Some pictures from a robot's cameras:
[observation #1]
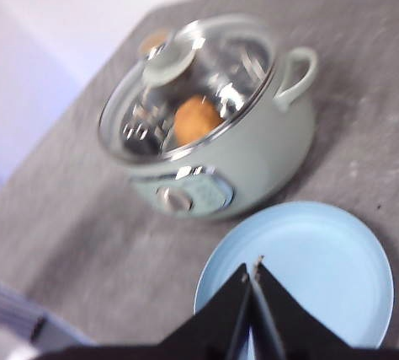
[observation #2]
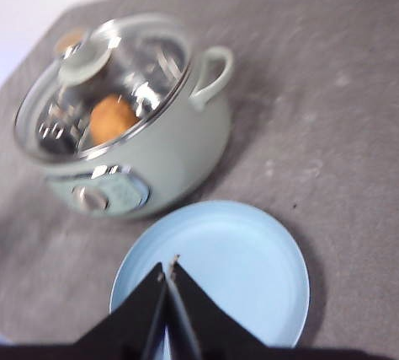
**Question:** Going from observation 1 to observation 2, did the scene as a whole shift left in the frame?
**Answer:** yes

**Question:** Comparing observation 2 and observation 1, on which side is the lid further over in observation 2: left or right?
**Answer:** left

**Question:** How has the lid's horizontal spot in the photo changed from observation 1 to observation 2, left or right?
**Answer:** left

